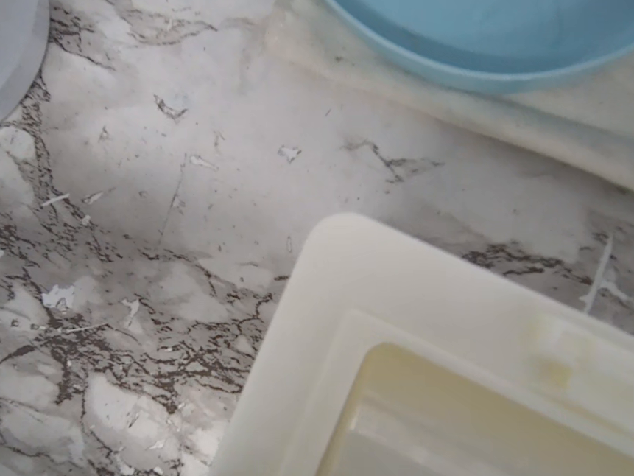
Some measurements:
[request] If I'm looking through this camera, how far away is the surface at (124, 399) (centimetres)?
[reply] 16.7 centimetres
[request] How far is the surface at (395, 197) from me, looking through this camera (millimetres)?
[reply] 183 millimetres
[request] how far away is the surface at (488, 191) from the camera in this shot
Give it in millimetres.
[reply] 184 millimetres
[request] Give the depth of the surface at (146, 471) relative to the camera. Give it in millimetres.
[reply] 163 millimetres
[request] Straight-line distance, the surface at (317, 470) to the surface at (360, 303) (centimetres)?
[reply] 3.2 centimetres
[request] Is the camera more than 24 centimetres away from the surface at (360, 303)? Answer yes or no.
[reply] No
